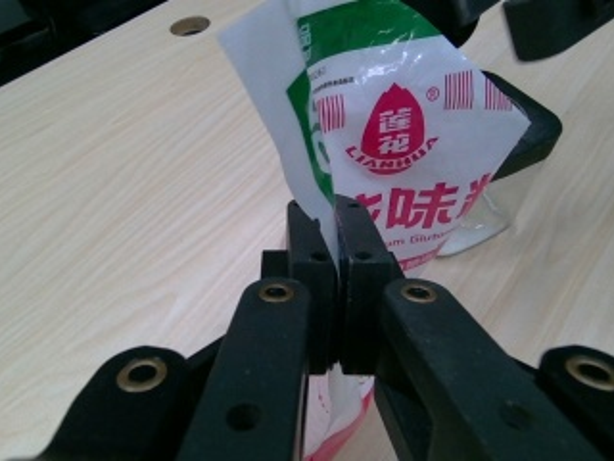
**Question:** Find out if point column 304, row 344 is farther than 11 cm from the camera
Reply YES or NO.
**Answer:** NO.

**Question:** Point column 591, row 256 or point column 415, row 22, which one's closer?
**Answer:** Point column 415, row 22.

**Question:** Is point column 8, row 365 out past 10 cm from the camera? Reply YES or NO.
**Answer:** YES.

